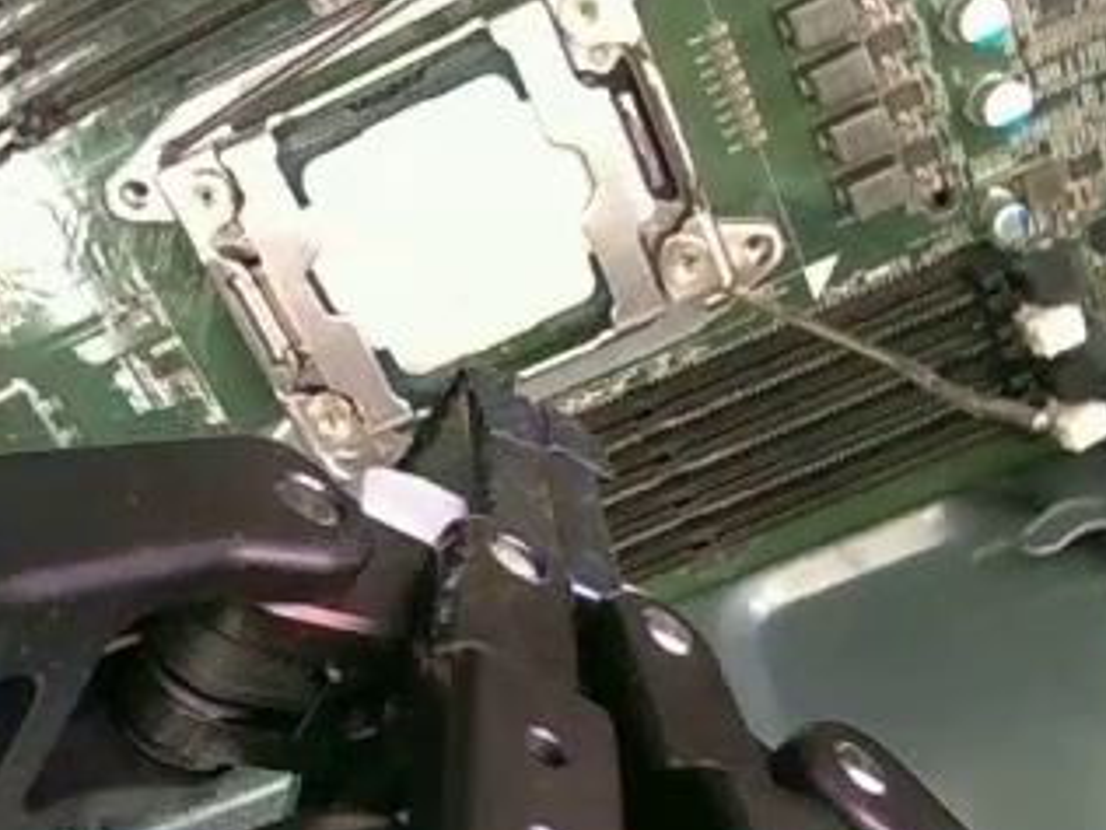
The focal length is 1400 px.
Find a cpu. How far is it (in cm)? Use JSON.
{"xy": [449, 215], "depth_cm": 23.5}
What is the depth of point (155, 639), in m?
0.11
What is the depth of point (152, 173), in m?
0.24
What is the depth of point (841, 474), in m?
0.26
